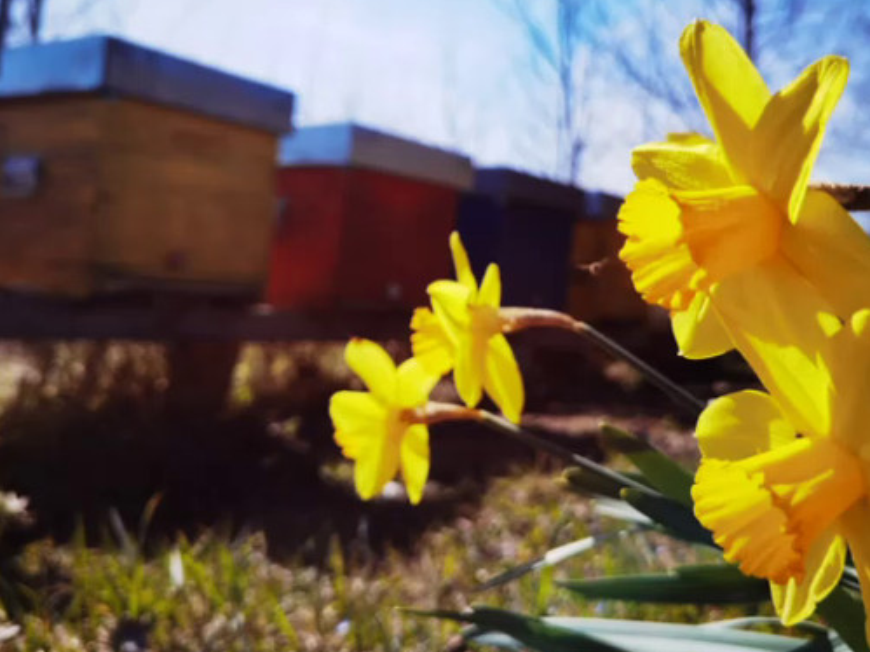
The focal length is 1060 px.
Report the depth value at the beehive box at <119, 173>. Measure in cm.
188
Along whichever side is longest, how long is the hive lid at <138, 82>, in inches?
20
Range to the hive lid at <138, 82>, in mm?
1837
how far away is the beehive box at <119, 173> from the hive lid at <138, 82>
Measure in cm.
17
